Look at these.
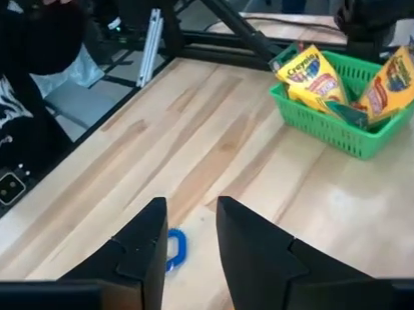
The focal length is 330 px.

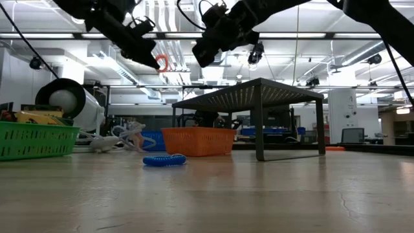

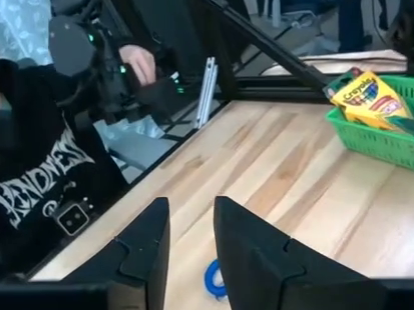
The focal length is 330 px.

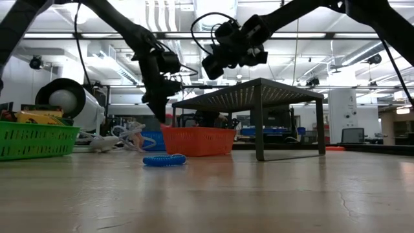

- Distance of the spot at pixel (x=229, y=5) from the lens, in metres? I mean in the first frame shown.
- 0.557 metres.
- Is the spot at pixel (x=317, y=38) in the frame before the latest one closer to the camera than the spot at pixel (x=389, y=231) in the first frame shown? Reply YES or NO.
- NO.
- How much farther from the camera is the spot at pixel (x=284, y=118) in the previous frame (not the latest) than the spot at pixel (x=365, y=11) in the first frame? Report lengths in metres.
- 0.193 metres.
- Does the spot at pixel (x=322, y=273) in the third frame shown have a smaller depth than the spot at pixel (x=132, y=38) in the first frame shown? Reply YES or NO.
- YES.
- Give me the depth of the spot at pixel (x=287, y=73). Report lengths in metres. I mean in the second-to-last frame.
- 0.735 metres.
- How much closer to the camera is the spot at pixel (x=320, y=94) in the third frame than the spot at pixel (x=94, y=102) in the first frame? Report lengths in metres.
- 0.132 metres.
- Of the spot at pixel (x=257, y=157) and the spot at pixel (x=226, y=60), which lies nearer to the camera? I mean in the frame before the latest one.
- The spot at pixel (x=257, y=157).
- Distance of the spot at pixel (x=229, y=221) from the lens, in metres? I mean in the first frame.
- 0.091 metres.
